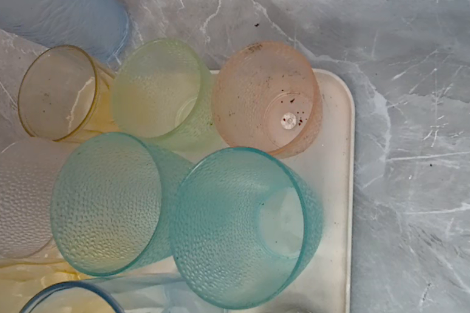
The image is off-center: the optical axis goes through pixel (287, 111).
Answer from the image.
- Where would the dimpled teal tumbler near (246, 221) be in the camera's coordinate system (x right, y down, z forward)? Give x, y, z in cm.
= -1.8, 5.7, 22.0
